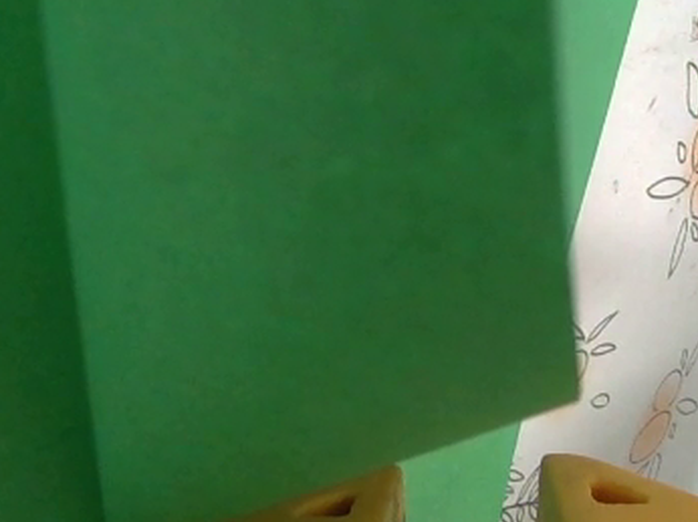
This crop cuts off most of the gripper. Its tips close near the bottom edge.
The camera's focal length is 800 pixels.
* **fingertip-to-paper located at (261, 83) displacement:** Left by 0.6 inches, then up by 2.1 inches, then back by 0.5 inches
